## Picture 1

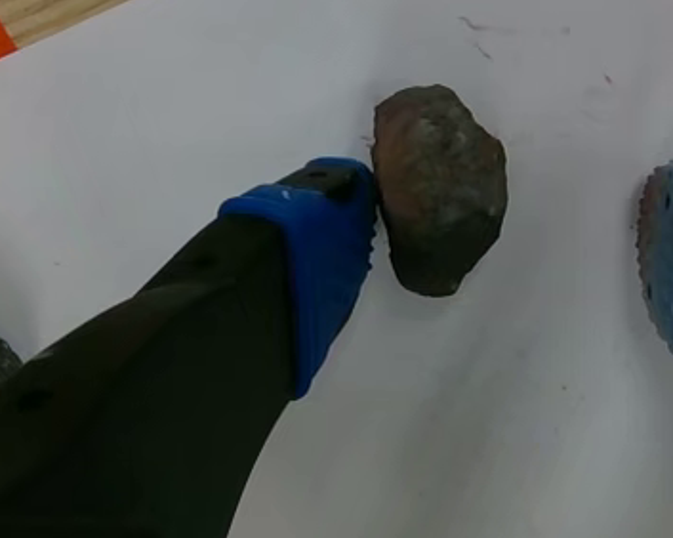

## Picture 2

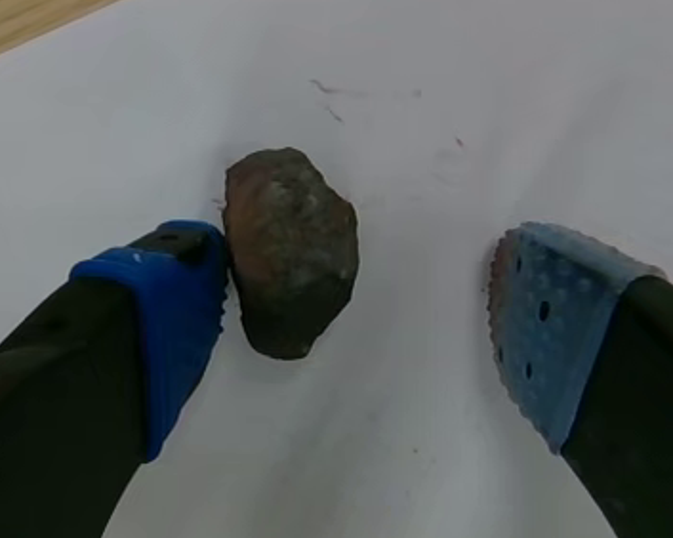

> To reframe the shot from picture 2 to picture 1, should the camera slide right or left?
left
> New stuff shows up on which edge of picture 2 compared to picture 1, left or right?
right
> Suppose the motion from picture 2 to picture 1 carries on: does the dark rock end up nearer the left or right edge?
right
